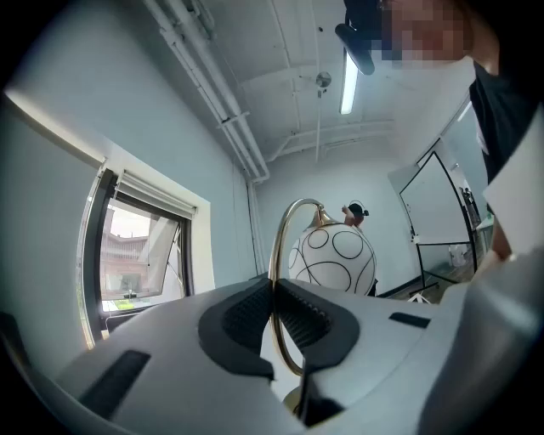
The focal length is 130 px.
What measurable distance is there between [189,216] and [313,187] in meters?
2.20

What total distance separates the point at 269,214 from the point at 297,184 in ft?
2.74

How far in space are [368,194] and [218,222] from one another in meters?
2.71

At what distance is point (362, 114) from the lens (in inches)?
76.60

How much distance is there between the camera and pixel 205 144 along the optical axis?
3.946ft

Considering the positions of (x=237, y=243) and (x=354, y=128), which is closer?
(x=237, y=243)

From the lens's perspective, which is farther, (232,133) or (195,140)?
(232,133)

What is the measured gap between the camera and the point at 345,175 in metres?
2.39

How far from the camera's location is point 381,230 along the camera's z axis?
6.573ft

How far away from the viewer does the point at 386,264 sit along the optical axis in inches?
72.27

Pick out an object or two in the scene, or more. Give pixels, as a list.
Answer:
- globe [336, 260]
- stem [276, 254]

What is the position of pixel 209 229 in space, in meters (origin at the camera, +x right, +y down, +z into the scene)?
(-0.529, 0.105, 1.034)

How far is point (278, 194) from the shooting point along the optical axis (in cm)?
254.6

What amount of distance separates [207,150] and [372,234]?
290.7cm

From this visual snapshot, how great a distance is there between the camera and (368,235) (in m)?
2.04

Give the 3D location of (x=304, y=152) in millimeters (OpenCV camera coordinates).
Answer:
(767, -1502, 2721)

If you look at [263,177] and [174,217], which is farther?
[263,177]

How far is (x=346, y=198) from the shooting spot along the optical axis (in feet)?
7.47
